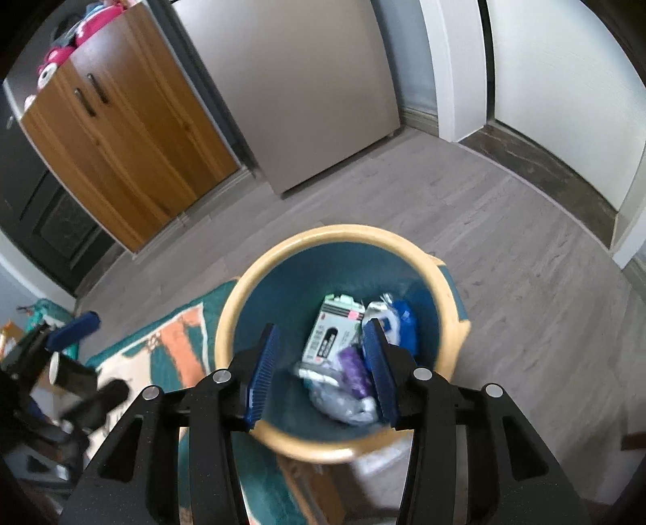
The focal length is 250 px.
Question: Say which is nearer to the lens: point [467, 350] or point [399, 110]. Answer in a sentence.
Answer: Comparing how far point [467, 350] and point [399, 110] are from the camera, the nearer is point [467, 350].

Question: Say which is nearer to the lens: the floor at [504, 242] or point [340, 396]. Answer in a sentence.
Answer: Comparing how far the floor at [504, 242] and point [340, 396] are from the camera, the nearer is point [340, 396].

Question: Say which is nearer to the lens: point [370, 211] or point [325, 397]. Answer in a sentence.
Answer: Comparing how far point [370, 211] and point [325, 397] are from the camera, the nearer is point [325, 397].

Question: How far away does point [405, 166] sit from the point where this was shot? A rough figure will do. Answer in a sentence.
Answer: Relative to the camera, point [405, 166] sits at a depth of 73 cm.

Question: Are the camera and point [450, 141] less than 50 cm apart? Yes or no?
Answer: no

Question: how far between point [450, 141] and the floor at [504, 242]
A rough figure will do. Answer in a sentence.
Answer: The Euclidean distance from point [450, 141] to the floor at [504, 242] measures 49 cm.

